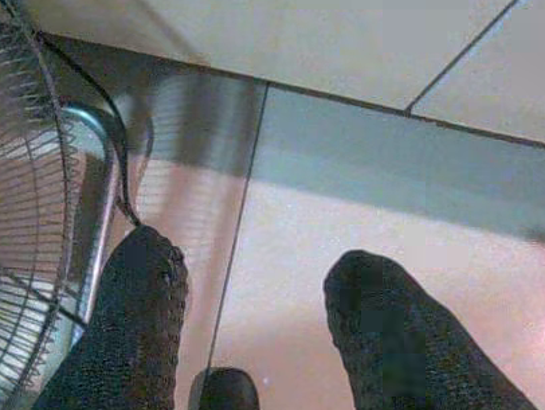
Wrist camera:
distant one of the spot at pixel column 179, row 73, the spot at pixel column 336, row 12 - The spot at pixel column 179, row 73.
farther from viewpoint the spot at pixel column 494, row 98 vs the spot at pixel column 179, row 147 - The spot at pixel column 179, row 147.
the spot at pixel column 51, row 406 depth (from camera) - 5.9 centimetres.
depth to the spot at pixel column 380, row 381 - 7.6 centimetres.
